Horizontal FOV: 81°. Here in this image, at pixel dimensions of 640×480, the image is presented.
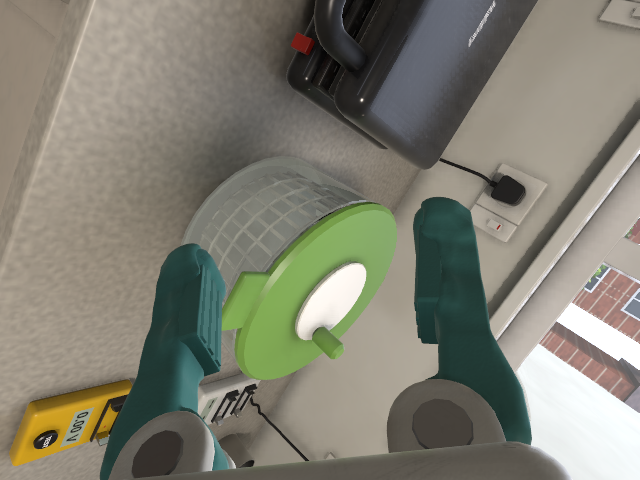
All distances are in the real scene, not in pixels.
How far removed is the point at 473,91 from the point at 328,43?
0.242m

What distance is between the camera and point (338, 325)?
0.494 metres

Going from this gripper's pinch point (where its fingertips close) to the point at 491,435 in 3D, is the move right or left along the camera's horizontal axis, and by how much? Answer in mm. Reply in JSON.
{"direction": "right", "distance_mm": 28}

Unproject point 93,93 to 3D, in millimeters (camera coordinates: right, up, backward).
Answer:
(-172, 111, -282)

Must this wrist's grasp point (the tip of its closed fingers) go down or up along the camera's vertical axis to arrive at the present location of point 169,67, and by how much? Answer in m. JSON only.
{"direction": "up", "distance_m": 0.147}

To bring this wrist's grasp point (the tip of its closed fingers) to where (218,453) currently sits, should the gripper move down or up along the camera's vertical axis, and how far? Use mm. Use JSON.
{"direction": "down", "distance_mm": 38}

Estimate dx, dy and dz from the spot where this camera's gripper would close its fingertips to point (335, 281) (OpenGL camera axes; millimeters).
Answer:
(19, -41, -274)

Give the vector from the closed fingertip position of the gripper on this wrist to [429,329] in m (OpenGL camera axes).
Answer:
(0.028, -0.018, 0.034)

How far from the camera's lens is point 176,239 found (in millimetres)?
414

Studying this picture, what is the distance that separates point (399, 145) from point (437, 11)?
0.424 ft

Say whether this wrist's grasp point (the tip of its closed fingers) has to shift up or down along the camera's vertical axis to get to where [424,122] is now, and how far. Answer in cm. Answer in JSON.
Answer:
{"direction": "up", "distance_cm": 13.3}

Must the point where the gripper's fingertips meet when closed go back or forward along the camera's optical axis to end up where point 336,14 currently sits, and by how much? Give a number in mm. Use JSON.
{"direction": "forward", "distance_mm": 155}

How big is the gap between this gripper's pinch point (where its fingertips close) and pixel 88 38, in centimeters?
25.7

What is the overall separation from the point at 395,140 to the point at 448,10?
0.402 feet

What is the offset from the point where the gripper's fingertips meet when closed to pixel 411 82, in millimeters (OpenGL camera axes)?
(89, 152, -228)

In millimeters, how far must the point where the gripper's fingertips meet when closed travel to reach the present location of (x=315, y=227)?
215

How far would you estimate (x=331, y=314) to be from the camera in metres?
0.438

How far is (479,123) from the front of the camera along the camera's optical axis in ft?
2.298

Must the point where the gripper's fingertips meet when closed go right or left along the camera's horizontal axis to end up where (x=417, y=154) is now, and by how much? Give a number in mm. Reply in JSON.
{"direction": "right", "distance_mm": 119}

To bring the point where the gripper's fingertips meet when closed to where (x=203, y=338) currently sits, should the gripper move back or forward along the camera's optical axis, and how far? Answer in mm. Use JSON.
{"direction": "back", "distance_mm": 29}
